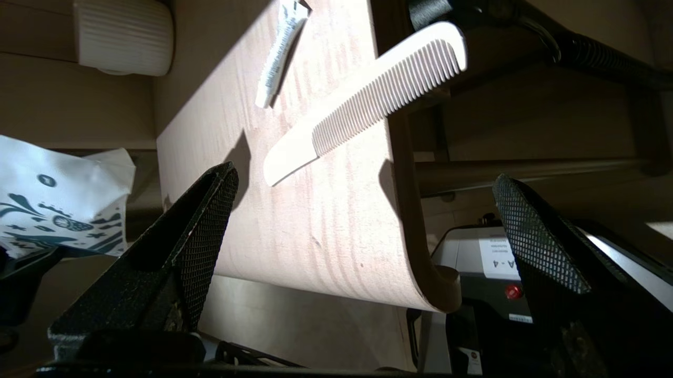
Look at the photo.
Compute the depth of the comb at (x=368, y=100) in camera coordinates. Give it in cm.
Maybe 16.5 cm.
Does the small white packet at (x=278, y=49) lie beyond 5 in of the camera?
yes
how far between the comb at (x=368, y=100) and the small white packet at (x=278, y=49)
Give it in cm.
8.3 cm or so.
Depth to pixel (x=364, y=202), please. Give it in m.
The camera is 0.177 m from pixel (x=364, y=202).
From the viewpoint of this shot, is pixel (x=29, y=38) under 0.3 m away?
no
